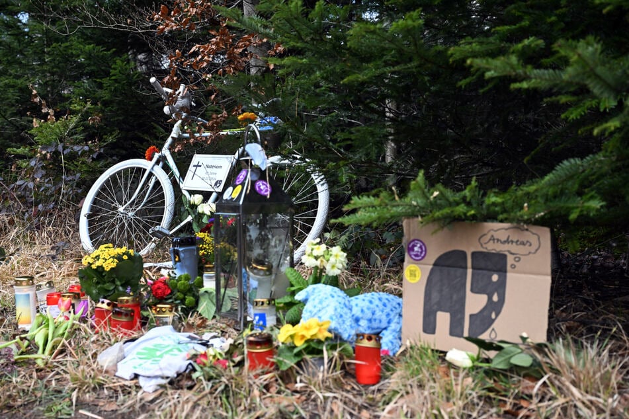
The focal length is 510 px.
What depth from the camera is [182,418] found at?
1610 mm

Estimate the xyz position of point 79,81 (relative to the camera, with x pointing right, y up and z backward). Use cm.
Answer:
(-229, 124, -500)

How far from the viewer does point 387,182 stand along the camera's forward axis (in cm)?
272

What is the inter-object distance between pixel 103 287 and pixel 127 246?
5.98 ft

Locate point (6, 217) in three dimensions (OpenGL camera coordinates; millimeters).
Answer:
(-2766, -68, -4629)

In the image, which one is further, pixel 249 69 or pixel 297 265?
pixel 249 69

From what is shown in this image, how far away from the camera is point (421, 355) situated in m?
1.82

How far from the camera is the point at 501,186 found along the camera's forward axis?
2836 mm

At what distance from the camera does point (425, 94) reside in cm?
242

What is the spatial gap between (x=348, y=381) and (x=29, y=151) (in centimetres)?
404

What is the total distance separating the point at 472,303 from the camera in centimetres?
184

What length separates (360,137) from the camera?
7.55 ft

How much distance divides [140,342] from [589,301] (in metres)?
2.06

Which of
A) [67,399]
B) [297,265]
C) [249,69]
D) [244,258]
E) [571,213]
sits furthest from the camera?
[249,69]

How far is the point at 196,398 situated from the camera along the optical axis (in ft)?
5.59

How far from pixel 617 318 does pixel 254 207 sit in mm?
1588

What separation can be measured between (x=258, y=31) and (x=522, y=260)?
151 cm

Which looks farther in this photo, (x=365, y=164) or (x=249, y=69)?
(x=249, y=69)

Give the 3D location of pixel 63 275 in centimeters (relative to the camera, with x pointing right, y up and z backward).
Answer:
(-169, -44, -347)

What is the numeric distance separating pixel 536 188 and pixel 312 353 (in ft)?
3.11

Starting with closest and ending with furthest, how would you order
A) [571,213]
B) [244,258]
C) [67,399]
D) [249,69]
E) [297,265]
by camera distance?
[571,213] → [67,399] → [244,258] → [297,265] → [249,69]

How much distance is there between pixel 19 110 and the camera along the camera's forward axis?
5434 mm

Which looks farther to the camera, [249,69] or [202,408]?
[249,69]
